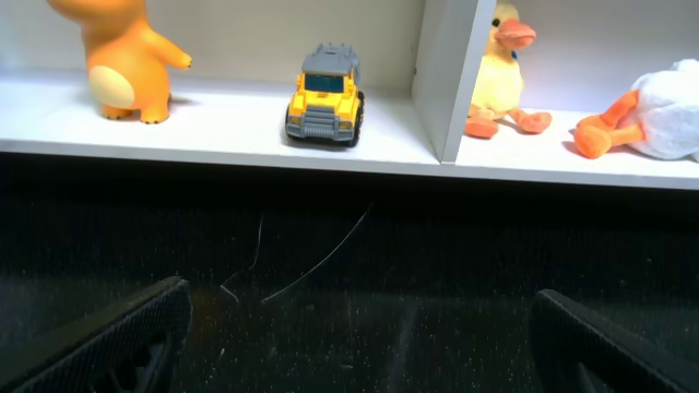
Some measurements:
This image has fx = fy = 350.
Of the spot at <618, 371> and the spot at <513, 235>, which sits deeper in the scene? the spot at <513, 235>
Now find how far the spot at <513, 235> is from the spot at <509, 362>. about 15.5cm
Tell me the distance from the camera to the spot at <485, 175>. about 30.7cm
